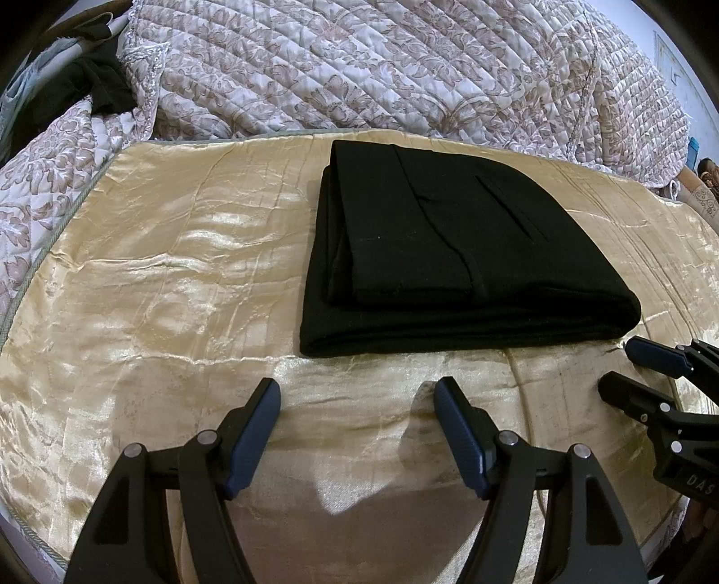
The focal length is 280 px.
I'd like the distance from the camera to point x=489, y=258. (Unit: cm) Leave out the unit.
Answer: 12.0
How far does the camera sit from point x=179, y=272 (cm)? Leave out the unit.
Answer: 16.3
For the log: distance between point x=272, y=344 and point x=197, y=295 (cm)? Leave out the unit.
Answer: 6.8
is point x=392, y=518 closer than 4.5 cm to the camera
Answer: No
